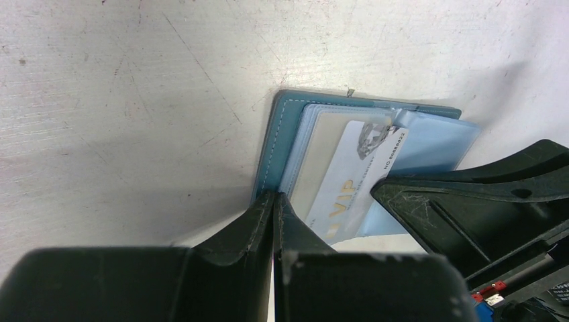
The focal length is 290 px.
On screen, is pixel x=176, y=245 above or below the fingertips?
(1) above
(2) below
2
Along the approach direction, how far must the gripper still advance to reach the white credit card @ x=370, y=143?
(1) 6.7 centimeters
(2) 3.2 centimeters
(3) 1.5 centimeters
2
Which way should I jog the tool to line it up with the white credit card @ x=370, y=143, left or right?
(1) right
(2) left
1
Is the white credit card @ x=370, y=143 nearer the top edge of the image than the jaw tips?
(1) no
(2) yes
2
